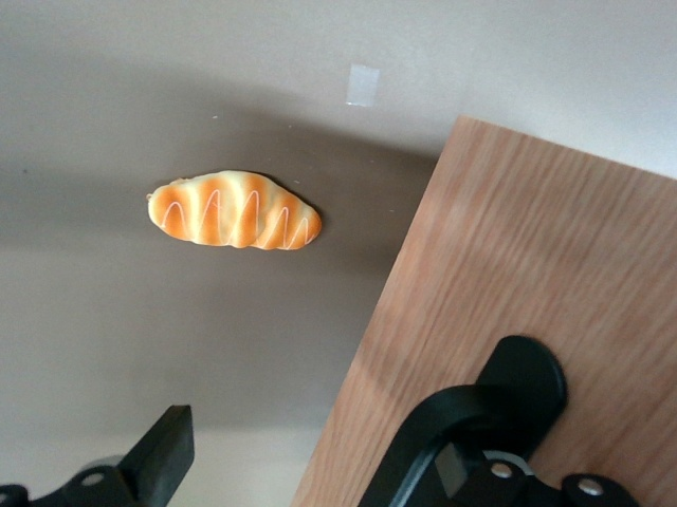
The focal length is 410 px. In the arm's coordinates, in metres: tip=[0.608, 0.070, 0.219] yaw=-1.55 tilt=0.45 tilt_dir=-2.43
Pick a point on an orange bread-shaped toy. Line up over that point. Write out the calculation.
Orange bread-shaped toy: pixel (235, 210)
Spot straight below the gripper: (253, 218)
Error right in the picture ≈ -0.012 m
Error up in the picture ≈ 0.008 m
Picture right, in the arm's axes = (cos(yaw), sin(yaw)) = (cos(-1.55), sin(-1.55)) = (0.021, -1.000)
Picture up, in the arm's axes = (-sin(yaw), cos(yaw)) = (1.000, 0.021)
Move = error right * picture right + error up * picture up = -0.012 * (0.021, -1.000) + 0.008 * (1.000, 0.021) = (0.008, 0.012) m
Target = tip + move = (0.608, 0.070) + (0.008, 0.012) = (0.616, 0.082) m
Distance to move = sqrt(0.008^2 + 0.012^2) = 0.014 m
Lined up to begin with (within 0.02 m)? 0.014 < 0.02, so yes
